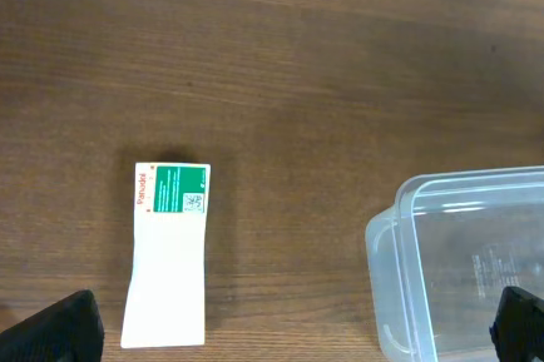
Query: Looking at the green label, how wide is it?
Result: 33 mm
